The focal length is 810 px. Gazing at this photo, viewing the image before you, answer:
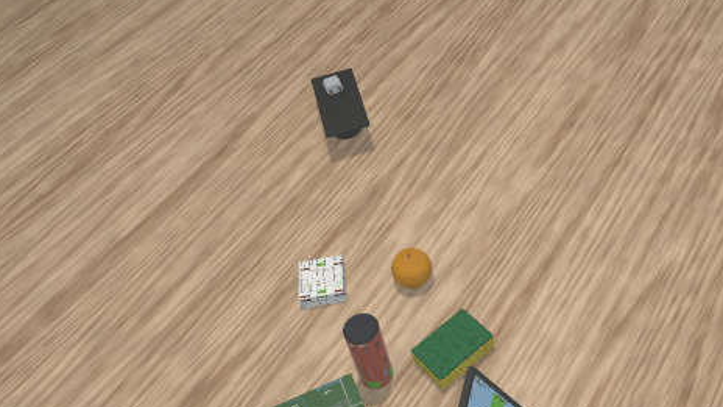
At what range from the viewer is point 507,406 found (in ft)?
3.511

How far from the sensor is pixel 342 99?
162.0 cm

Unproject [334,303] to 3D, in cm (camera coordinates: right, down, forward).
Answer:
(-4.4, 16.8, 138.3)

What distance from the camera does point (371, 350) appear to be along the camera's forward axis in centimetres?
117.9

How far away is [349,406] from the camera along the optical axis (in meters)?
1.170

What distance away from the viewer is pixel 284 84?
1.821m

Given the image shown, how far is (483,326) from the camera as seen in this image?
1.254 meters

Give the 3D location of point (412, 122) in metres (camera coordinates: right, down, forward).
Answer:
(0.105, -0.166, 1.655)

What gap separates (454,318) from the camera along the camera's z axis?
1.274m

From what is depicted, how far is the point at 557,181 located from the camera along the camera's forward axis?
4.822 feet

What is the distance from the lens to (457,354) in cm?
123.0
